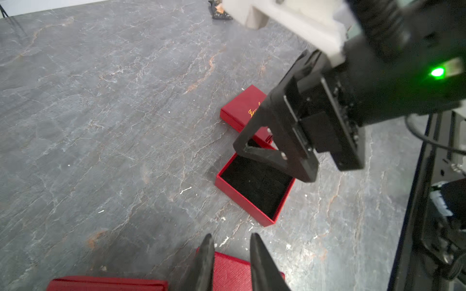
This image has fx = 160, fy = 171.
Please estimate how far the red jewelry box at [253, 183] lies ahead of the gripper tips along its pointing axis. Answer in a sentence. Moving straight along its axis, the tool tip reaches the level of the red jewelry box at [253, 183] after 11.5 cm.
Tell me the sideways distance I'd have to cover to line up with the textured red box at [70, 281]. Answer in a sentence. The arm's lateral step to align the jaws with the textured red box at [70, 281] is 12.6 cm to the left.
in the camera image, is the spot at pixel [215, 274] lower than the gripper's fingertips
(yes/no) Yes.
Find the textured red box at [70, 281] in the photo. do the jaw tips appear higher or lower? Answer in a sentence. In the photo, the jaw tips appear higher than the textured red box at [70, 281].
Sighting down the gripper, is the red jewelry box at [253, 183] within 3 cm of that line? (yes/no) no
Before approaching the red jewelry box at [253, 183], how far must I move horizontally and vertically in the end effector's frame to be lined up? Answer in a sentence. To line the gripper up with the red jewelry box at [253, 183] in its own frame, it should move 3.0 cm to the right and 5.4 cm down.
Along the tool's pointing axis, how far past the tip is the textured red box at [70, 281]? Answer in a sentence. The axial distance from the jaws to the textured red box at [70, 281] is 0.7 cm.
